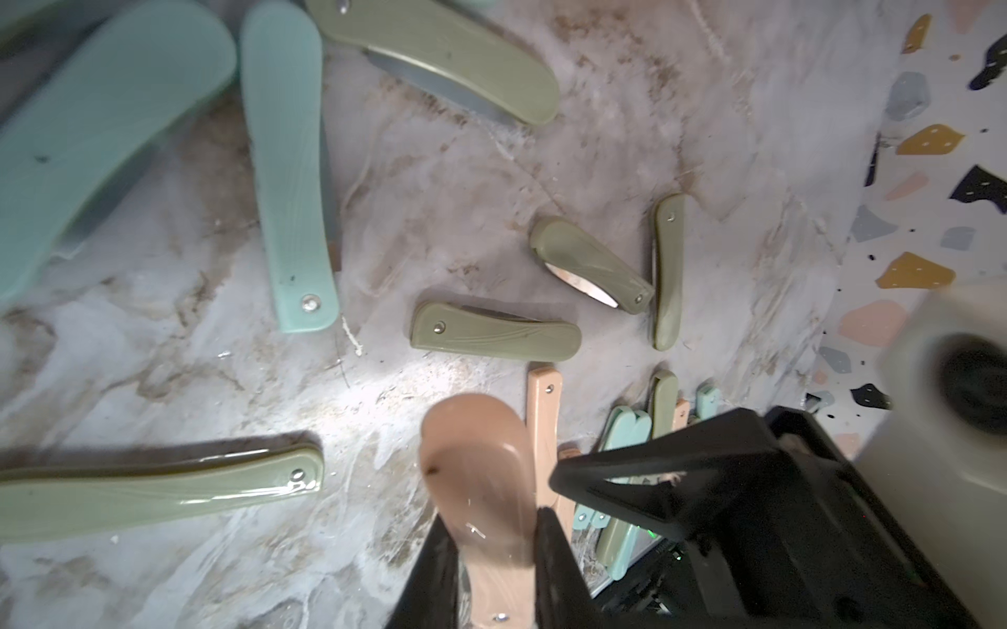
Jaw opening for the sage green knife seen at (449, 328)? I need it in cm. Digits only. 2.1
